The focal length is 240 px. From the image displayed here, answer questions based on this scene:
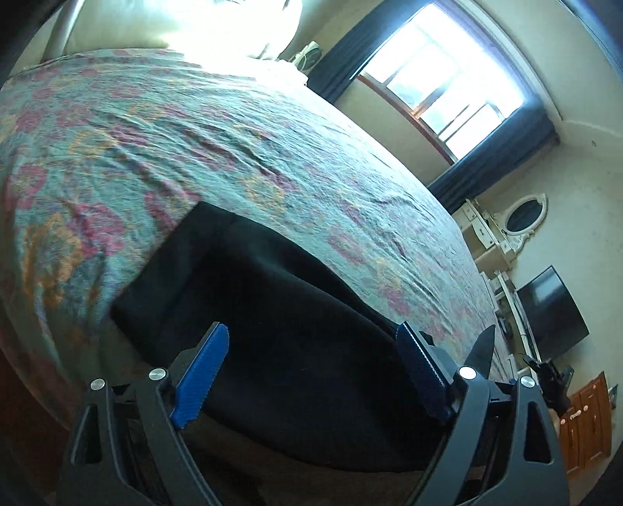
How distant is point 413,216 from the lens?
71.2 cm

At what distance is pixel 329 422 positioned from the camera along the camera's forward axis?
154 mm

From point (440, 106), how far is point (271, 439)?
3.63 metres

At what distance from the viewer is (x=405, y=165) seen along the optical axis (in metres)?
2.92

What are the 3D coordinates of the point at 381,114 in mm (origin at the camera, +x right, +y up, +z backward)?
(916, 1916, -2603)

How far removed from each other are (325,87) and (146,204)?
3063 millimetres

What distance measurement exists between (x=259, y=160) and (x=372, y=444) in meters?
0.37

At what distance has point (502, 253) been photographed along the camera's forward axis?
6.448 feet

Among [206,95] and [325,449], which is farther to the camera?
[206,95]

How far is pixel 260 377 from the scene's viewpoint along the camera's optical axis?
0.511 ft

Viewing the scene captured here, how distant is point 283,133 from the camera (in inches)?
17.94

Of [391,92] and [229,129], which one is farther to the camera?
[391,92]

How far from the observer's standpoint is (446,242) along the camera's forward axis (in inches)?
33.57

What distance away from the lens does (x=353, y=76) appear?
2237 mm

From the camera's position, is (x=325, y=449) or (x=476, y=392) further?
(x=325, y=449)

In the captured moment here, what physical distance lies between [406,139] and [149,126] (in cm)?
324.9

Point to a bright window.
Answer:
(448, 78)

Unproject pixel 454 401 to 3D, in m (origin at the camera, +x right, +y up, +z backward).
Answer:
(0.049, -0.048, -0.061)
